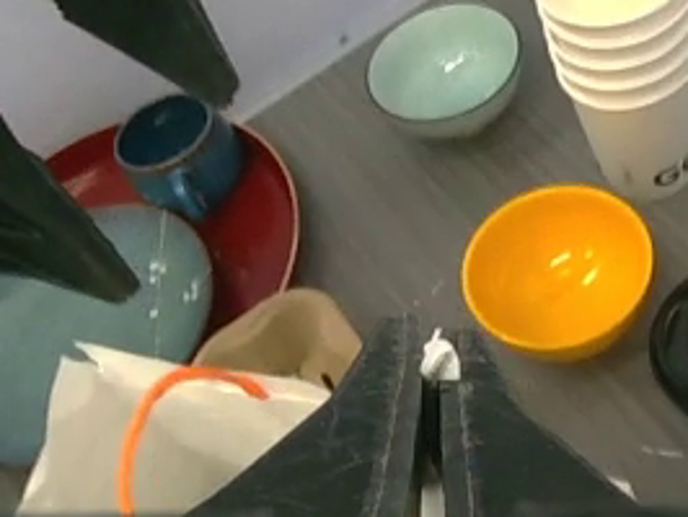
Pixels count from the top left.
[request] Point x=541, y=184: less than 0.5 meters from camera? True or false?
[reply] False.
[request] Straight-line distance, point x=148, y=414 to point x=565, y=293?
[reply] 0.314 meters.
[request] How far does point x=332, y=241 lie from the point of view of this shot?
[reply] 0.724 meters.
[request] How far into the scene is point x=565, y=293, counting from the camera?
[reply] 0.604 meters.
